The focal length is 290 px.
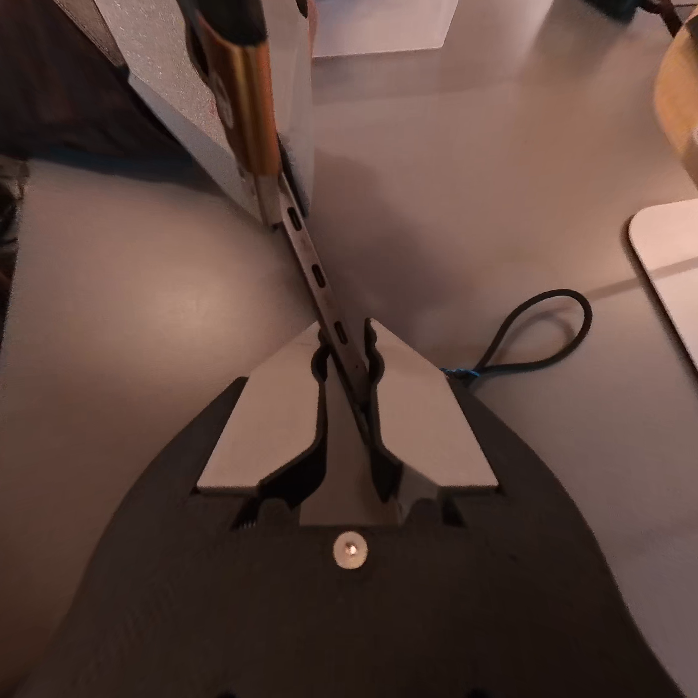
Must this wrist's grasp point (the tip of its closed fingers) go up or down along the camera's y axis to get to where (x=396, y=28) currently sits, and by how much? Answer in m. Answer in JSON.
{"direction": "up", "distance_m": 0.260}

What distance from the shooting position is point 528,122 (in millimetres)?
254

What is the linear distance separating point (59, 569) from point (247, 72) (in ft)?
0.806

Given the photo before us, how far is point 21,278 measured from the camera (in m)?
0.203

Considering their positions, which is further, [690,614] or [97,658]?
[690,614]

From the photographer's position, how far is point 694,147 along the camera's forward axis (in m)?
0.142

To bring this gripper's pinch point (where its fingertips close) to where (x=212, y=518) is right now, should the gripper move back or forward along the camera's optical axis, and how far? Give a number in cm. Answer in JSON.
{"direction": "back", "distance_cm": 9.5}

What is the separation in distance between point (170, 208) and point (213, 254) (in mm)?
53

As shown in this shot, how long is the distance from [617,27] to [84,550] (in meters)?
0.607

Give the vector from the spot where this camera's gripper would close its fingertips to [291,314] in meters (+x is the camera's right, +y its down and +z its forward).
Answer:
(-0.039, -0.010, 0.050)

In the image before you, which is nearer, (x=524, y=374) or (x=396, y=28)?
(x=524, y=374)

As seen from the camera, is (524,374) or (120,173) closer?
(524,374)

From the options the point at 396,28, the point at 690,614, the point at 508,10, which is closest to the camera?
the point at 690,614

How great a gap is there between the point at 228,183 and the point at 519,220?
0.217 meters

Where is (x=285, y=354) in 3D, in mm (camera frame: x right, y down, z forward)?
(-23, 2, 106)

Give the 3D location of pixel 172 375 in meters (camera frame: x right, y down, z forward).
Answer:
(-0.114, 0.017, 0.190)

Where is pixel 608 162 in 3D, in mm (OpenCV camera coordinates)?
(217, -156, 245)

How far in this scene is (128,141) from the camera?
21.5 centimetres

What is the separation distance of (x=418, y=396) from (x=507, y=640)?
2.13 inches

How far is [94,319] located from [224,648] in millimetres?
229

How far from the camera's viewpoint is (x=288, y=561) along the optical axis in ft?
0.158

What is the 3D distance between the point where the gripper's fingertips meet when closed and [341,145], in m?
0.178

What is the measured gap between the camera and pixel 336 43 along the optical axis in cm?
25.6

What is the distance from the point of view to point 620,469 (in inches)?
7.16

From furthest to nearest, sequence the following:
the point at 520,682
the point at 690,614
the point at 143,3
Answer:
1. the point at 690,614
2. the point at 143,3
3. the point at 520,682

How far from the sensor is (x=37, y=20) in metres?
0.168

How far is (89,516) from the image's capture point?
167mm
